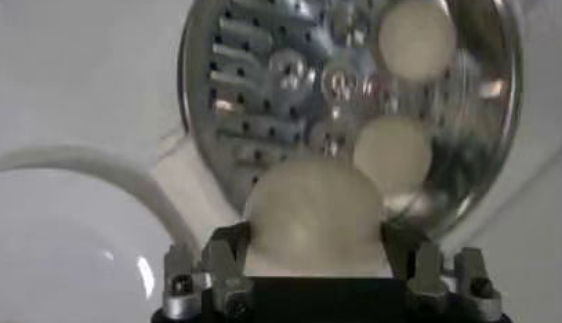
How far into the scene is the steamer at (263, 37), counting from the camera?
394mm.
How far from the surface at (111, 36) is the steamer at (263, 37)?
205mm.
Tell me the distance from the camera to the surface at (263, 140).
406mm.
